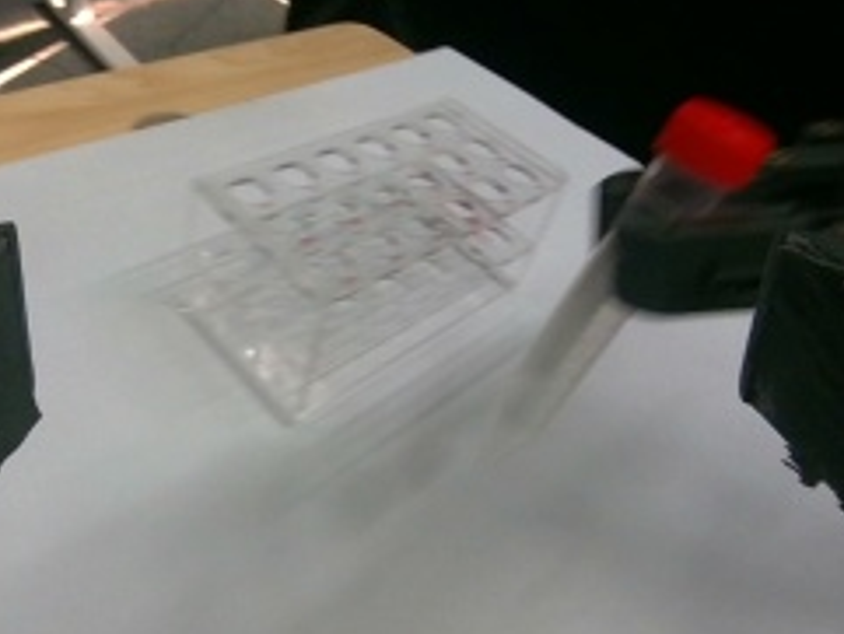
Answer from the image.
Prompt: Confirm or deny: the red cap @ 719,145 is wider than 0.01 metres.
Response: Yes

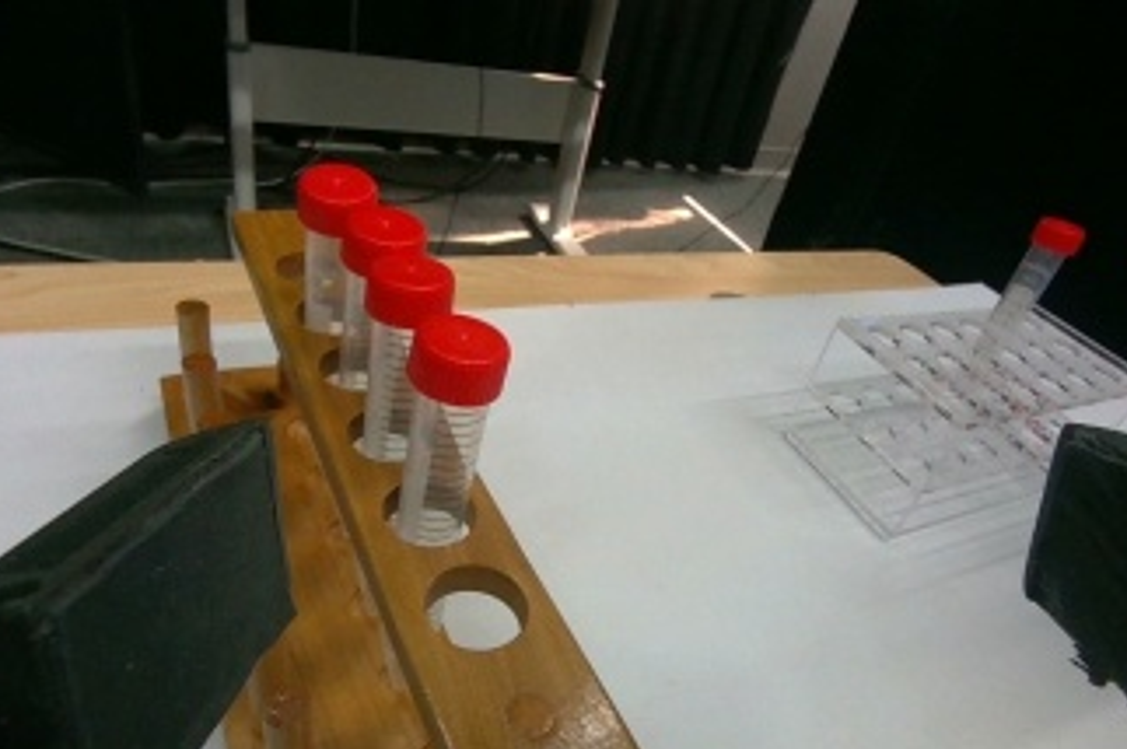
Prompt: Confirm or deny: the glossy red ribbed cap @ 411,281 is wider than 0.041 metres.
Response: No

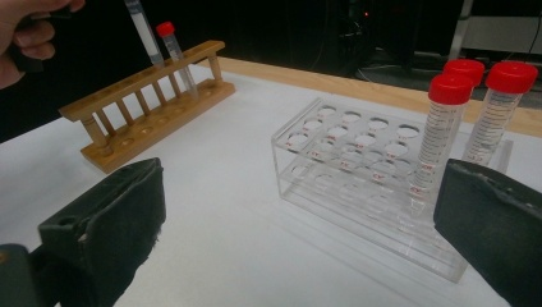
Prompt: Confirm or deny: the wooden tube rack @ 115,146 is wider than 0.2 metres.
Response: No

